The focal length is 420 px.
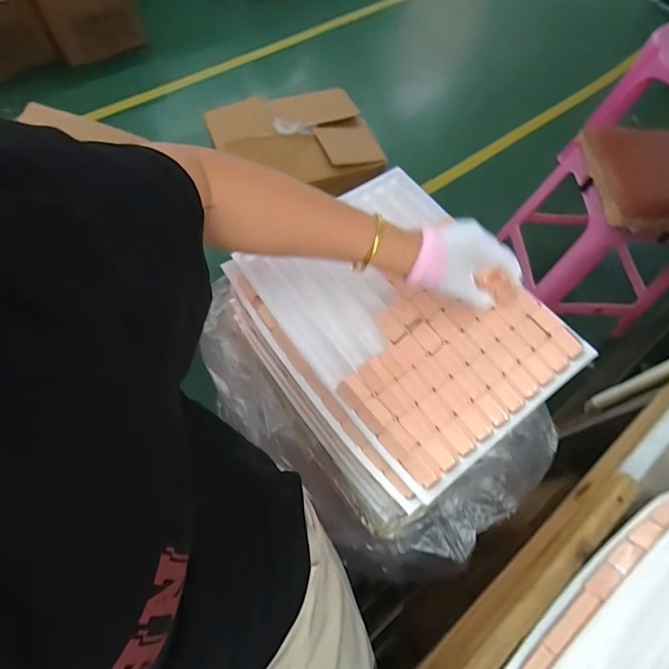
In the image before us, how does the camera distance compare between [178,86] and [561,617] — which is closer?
[561,617]

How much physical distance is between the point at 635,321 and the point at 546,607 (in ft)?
3.891

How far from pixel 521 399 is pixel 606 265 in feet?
3.318

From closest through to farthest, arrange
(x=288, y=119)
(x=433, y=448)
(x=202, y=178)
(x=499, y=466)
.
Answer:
(x=202, y=178) < (x=433, y=448) < (x=499, y=466) < (x=288, y=119)

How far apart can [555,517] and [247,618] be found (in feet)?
1.097

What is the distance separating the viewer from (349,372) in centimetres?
50.4

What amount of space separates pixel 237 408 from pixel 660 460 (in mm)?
565

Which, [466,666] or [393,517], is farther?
[393,517]

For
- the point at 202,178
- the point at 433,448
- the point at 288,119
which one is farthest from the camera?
the point at 288,119

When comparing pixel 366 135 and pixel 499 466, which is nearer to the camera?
pixel 499 466

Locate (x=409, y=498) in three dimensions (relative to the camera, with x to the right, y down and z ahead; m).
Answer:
(0.084, 0.184, 0.471)

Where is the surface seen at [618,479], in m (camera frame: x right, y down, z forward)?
(0.285, 0.145, 0.420)

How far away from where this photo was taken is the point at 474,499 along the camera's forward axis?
591 millimetres

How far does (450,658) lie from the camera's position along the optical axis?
1.204ft

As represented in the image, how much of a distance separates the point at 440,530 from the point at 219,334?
17.81 inches

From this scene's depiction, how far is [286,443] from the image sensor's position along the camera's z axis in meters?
0.630

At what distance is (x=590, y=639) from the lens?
13.09 inches

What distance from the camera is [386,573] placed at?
65.2 cm

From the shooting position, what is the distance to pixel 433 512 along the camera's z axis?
1.953 ft

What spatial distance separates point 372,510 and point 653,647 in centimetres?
33.6

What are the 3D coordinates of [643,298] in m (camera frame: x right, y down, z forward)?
(0.840, -0.099, 1.140)

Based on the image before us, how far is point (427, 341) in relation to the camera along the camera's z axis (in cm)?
52.6

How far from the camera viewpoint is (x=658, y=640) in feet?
1.088
